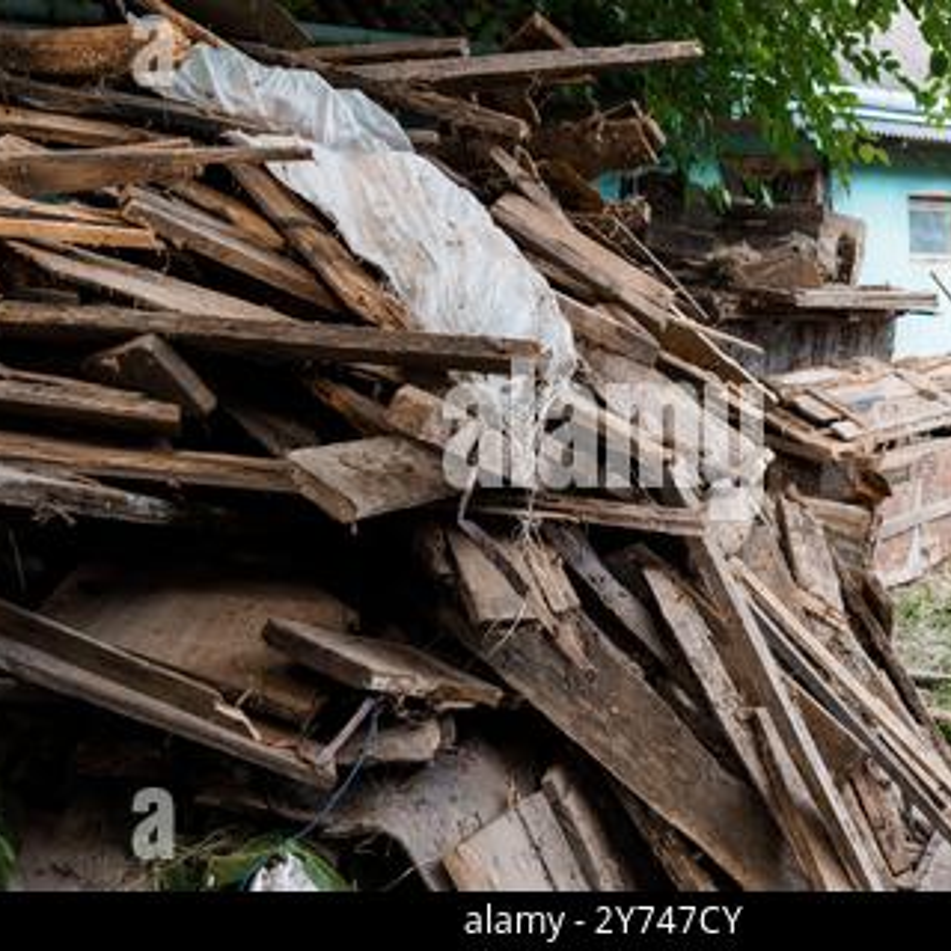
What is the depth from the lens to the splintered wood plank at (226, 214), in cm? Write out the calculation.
Edge pixels: (178, 180), (287, 246)
Real span across the view ≈ 40.5 cm
Apparent span = √((287 − 178)² + (246 − 180)²) = 127 px
Focal length ≈ 1210 px
Depth = focal length × real span ÷ apparent span = 1210 × 40.5 ÷ 127 = 385.9 cm
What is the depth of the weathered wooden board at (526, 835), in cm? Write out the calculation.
Edge pixels: (443, 860), (577, 860)
Real span across the view ≈ 34.5 cm
Apparent span = 577 − 443 = 134 px
Depth = focal length × real span ÷ apparent span = 1210 × 34.5 ÷ 134 = 311.5 cm
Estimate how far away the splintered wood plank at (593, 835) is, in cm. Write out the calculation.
Edge pixels: (551, 766), (616, 891)
Real span across the view ≈ 38.2 cm
Apparent span = √((616 − 551)² + (891 − 766)²) = 141 px
Depth = focal length × real span ÷ apparent span = 1210 × 38.2 ÷ 141 = 327.8 cm
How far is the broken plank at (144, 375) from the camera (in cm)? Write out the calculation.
Edge pixels: (87, 357), (216, 407)
Real span across the view ≈ 35.3 cm
Apparent span = √((216 − 87)² + (407 − 357)²) = 138 px
Depth = focal length × real span ÷ apparent span = 1210 × 35.3 ÷ 138 = 309.5 cm
